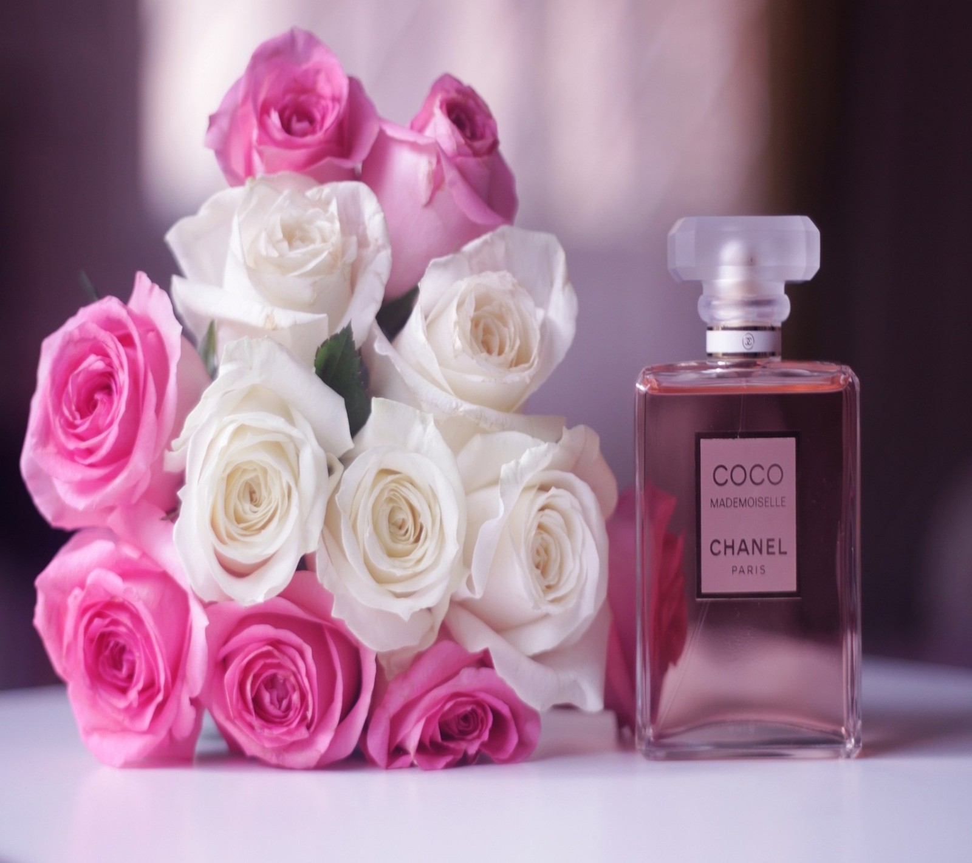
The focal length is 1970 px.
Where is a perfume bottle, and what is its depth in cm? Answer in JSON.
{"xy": [748, 516], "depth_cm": 45.3}
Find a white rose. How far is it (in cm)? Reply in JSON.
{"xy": [537, 562], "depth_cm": 44.3}
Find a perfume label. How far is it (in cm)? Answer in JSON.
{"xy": [746, 514], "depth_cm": 45.3}
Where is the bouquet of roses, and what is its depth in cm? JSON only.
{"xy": [325, 454], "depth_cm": 42.9}
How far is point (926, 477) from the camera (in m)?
0.602
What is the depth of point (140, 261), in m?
0.582
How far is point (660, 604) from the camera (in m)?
0.455
